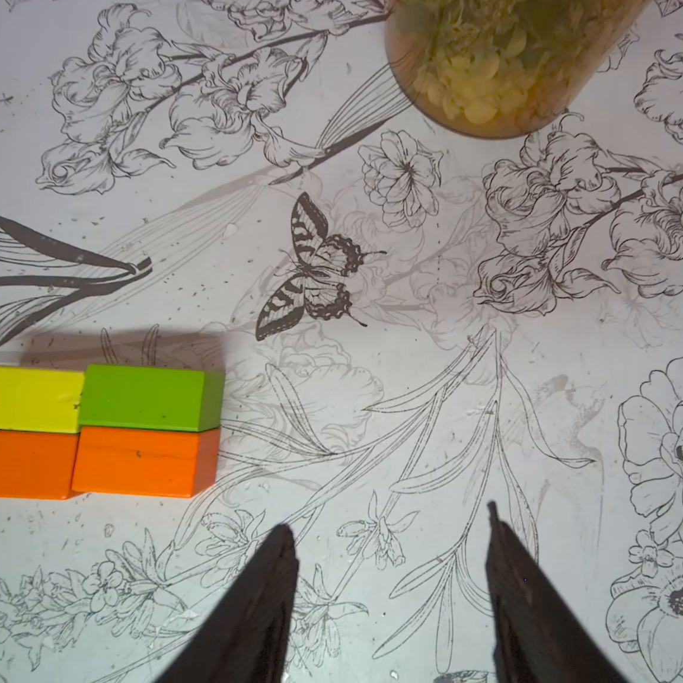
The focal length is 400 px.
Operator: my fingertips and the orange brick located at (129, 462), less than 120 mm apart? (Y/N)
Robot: N
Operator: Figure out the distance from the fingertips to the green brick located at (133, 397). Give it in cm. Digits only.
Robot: 17.4
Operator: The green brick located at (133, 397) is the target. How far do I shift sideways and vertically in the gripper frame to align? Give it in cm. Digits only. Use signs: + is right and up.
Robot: [-13.5, -3.8]
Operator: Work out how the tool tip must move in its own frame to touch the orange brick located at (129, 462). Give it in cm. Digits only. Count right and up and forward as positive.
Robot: [-13.3, -6.2, 8.7]
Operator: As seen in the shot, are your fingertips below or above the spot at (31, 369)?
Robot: below
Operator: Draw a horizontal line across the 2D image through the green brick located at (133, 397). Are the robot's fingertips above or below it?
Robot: below
